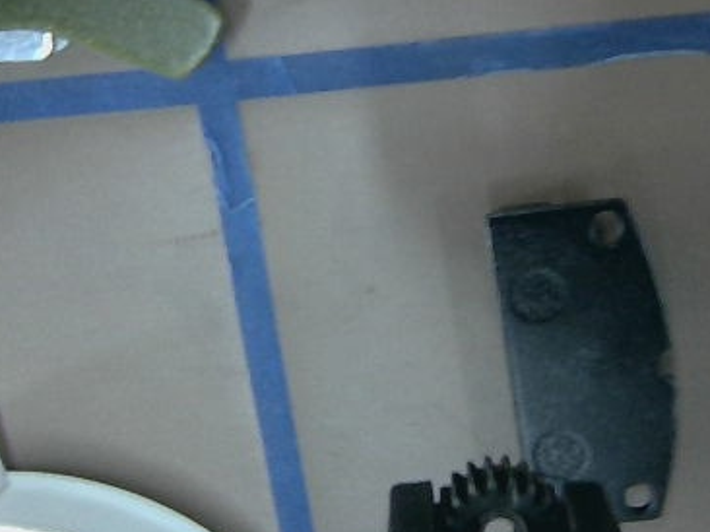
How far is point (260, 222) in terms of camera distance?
23.6 cm

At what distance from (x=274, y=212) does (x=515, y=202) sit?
0.203 feet

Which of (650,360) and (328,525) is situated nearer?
(650,360)

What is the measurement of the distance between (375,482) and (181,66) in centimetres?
12.6

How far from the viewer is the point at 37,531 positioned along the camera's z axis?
247mm

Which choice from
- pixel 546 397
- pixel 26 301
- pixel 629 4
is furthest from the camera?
pixel 26 301

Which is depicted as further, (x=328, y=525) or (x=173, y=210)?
(x=328, y=525)

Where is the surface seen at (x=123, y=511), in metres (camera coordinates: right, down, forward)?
(-0.064, 0.068, 0.261)

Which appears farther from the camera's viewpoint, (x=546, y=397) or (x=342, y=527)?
(x=342, y=527)

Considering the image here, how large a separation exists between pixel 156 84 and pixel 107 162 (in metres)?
0.03

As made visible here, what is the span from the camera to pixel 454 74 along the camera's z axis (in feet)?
0.71

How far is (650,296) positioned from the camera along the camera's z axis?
219 millimetres

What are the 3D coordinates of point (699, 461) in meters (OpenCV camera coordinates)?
(0.094, 0.053, 0.242)

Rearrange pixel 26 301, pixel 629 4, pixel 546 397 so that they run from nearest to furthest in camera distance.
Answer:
pixel 629 4, pixel 546 397, pixel 26 301

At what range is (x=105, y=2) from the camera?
7.93 inches

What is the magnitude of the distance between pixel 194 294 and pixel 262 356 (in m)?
0.03

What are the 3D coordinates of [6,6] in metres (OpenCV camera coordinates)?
(-0.079, -0.059, 0.208)

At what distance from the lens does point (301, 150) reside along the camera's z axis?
22.8 cm

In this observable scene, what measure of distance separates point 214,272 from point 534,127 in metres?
0.09

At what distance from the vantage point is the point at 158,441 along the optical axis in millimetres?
262

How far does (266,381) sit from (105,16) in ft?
0.34

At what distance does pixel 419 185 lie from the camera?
8.91 inches

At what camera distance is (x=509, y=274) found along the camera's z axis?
0.725 ft
